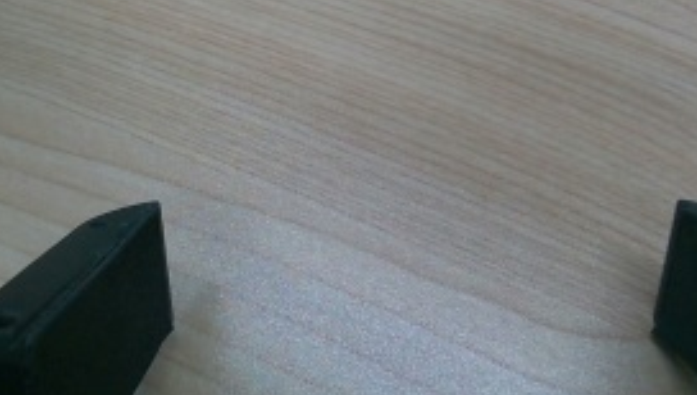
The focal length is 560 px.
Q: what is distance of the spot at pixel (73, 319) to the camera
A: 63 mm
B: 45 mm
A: A
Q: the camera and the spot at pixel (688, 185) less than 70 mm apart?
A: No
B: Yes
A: A
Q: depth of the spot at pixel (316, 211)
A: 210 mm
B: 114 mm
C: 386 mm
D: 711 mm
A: B
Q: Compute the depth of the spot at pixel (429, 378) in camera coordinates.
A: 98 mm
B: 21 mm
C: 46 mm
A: A
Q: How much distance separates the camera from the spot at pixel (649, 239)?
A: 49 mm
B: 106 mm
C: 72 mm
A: B
